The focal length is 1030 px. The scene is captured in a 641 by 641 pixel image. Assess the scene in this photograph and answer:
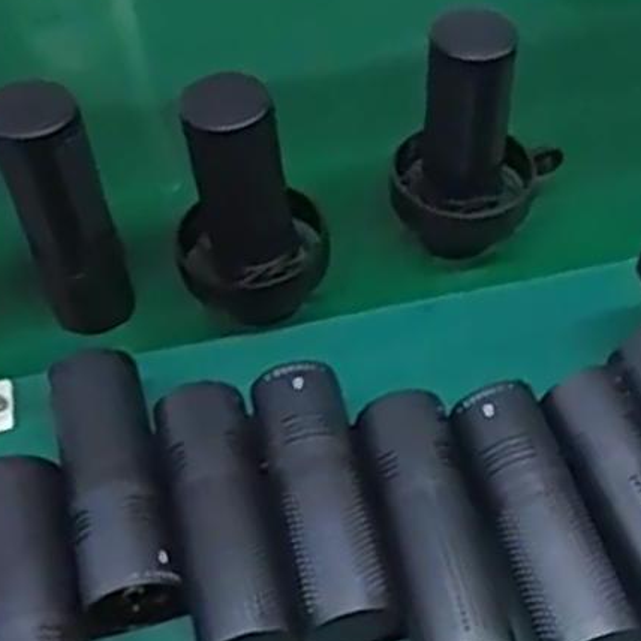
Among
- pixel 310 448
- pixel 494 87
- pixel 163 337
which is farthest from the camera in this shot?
pixel 163 337

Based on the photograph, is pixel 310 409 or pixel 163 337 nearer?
pixel 310 409

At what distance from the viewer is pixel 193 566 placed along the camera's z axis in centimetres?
56.2

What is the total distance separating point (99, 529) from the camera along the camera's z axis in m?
0.56

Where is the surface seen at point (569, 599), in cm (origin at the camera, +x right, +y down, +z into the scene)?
(12.9, 14.5, 51.4)

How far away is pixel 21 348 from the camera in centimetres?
74.6

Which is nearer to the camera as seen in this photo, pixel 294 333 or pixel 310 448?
pixel 310 448

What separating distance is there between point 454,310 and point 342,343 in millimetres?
81

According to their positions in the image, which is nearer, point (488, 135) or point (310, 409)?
point (310, 409)

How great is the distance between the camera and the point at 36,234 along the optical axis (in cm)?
66.8

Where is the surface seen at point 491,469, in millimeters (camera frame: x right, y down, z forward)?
(96, 83, 564)

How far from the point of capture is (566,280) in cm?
71.2

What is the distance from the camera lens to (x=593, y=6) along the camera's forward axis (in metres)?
1.04

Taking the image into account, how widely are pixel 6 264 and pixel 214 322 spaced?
16.9 centimetres

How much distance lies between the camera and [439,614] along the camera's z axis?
20.29 inches

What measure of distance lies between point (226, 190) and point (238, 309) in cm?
8.1

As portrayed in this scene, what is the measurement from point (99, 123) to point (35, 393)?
0.24m

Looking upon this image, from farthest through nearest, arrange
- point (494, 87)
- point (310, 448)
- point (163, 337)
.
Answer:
point (163, 337)
point (494, 87)
point (310, 448)

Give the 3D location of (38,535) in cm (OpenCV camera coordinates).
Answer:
(-15.3, 11.7, 56.4)

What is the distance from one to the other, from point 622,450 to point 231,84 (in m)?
0.31

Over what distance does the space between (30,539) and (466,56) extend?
375 mm

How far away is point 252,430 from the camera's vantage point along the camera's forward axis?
23.64 inches

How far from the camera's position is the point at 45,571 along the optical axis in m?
0.55
